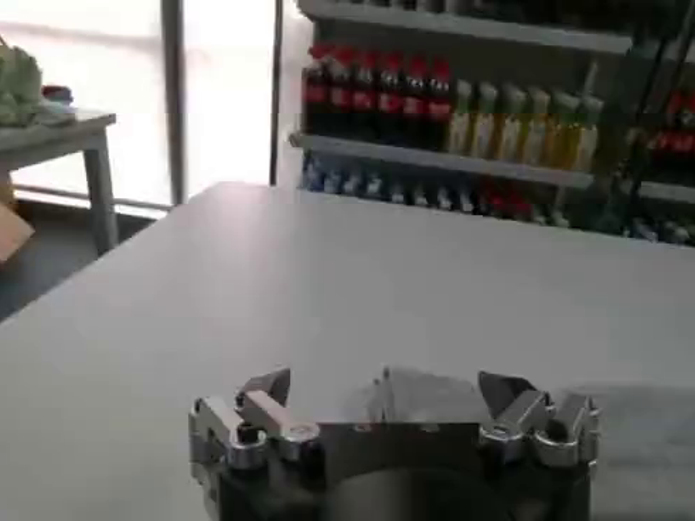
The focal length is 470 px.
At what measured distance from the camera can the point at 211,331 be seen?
1.149 ft

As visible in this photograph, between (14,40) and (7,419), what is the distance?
242.2cm

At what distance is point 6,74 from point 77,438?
0.916 m

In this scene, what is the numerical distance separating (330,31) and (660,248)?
1.299 m

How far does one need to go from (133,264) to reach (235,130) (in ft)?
5.696

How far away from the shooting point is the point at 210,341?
33.9cm

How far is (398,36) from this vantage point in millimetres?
1525

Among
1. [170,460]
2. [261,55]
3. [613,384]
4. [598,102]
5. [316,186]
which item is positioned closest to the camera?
[170,460]

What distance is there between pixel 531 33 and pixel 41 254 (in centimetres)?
206.9

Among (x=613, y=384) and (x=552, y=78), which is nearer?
(x=613, y=384)

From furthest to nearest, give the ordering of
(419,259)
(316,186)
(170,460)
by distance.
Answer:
(316,186)
(419,259)
(170,460)

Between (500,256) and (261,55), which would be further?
(261,55)

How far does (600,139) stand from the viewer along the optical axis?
4.256 feet

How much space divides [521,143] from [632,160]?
286 mm

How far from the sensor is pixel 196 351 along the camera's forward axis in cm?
32.8

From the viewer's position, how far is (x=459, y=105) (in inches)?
51.70

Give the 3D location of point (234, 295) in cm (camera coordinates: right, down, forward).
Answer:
(-9.7, 3.0, 40.2)

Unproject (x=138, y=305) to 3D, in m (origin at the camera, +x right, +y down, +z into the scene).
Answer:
(-0.166, 0.036, 0.374)

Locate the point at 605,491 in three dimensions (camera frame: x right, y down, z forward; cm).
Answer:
(14.0, 12.6, 24.6)

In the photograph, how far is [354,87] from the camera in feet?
4.353

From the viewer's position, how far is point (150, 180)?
222.2 centimetres

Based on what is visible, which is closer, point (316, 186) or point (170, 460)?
point (170, 460)

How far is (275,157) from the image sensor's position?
4.353 feet
